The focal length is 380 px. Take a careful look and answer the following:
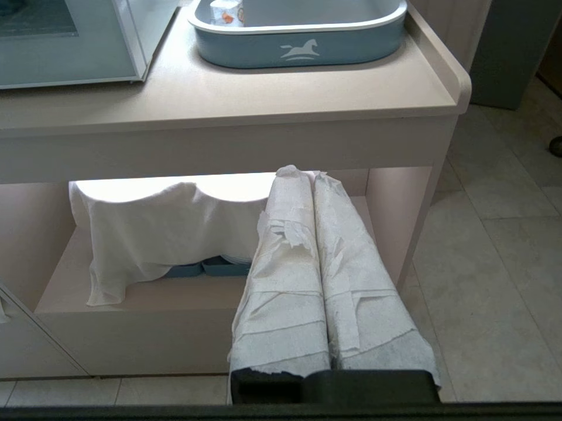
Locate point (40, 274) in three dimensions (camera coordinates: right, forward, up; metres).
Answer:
(-0.560, 0.866, -0.150)

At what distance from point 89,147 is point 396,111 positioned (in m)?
0.408

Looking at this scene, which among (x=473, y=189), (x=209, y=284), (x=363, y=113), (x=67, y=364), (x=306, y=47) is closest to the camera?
(x=363, y=113)

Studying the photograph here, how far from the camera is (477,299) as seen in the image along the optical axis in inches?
48.80

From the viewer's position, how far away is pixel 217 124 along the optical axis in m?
0.484

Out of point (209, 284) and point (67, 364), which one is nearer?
point (209, 284)

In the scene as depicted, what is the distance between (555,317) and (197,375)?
1.136 meters

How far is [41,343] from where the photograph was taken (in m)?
0.936

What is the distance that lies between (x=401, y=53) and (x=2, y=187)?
2.612 ft

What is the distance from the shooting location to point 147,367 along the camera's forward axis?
1.042 metres

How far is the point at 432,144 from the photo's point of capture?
1.699 ft

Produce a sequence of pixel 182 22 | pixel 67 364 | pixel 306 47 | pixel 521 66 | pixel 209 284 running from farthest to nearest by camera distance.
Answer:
pixel 521 66 → pixel 67 364 → pixel 209 284 → pixel 182 22 → pixel 306 47

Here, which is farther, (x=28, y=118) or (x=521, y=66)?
(x=521, y=66)

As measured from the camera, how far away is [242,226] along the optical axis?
2.478 feet

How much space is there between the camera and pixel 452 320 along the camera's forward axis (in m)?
1.190

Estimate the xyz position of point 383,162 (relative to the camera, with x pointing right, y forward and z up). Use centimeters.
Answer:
(14.7, 54.1, 6.9)

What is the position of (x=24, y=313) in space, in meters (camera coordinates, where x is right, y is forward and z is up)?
(-0.577, 0.836, -0.232)

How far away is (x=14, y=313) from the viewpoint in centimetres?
83.5

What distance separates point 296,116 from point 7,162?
1.362ft

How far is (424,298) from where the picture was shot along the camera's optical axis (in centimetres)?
124.3

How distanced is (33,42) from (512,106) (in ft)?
7.145

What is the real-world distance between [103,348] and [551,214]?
1.651m

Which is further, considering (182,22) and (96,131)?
(182,22)
